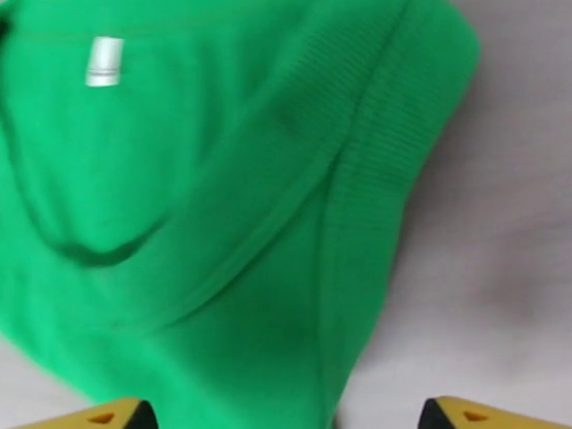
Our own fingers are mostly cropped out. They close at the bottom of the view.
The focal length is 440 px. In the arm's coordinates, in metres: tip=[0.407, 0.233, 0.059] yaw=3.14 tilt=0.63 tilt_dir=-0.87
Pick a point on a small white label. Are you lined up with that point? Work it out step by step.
Small white label: pixel (107, 51)
Where the gripper would land if it went straight down: (345, 379)
Gap right in the image ≈ -0.087 m
Gap up in the image ≈ 0.109 m
Image right, in the arm's axes = (cos(yaw), sin(yaw)) = (cos(3.14), sin(3.14)) = (-1.000, 0.002)
Image up, in the arm's axes = (-sin(yaw), cos(yaw)) = (-0.002, -1.000)
Move = gap right × image right + gap up × image up = -0.087 × (-1.000, 0.002) + 0.109 × (-0.002, -1.000) = (0.087, -0.109) m
New position = tip + move = (0.407, 0.233) + (0.087, -0.109) = (0.494, 0.124) m
Distance to move = √(0.087² + (-0.109)²) = 0.139 m
Lined up (within 0.02 m)? 0.139 ≥ 0.02, so no
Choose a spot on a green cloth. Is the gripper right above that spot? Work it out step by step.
Green cloth: pixel (178, 233)
Where the gripper would land if it went straight down: (345, 379)
Gap right in the image ≈ -0.045 m
Gap up in the image ≈ 0.042 m
Image right, in the arm's axes = (cos(yaw), sin(yaw)) = (cos(3.14), sin(3.14)) = (-1.000, 0.002)
Image up, in the arm's axes = (-sin(yaw), cos(yaw)) = (-0.002, -1.000)
Move = gap right × image right + gap up × image up = -0.045 × (-1.000, 0.002) + 0.042 × (-0.002, -1.000) = (0.045, -0.042) m
New position = tip + move = (0.407, 0.233) + (0.045, -0.042) = (0.452, 0.191) m
Distance to move = √(0.045² + (-0.042)²) = 0.062 m
Lined up (within 0.02 m)? 0.062 ≥ 0.02, so no
